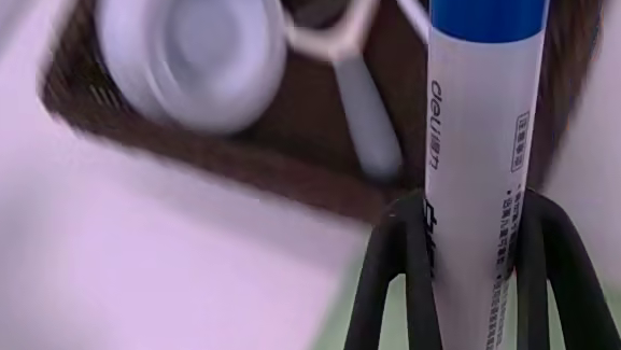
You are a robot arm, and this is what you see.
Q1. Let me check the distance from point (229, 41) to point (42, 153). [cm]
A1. ~23.1 centimeters

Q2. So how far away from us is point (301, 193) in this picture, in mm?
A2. Point (301, 193) sits about 332 millimeters away.

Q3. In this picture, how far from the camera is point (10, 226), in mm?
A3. Close to 554 millimeters.

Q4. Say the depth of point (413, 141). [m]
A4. The camera is 0.416 meters from point (413, 141).

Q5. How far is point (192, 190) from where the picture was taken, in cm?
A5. Close to 49.1 centimeters.

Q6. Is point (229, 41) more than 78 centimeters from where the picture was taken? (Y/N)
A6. N.

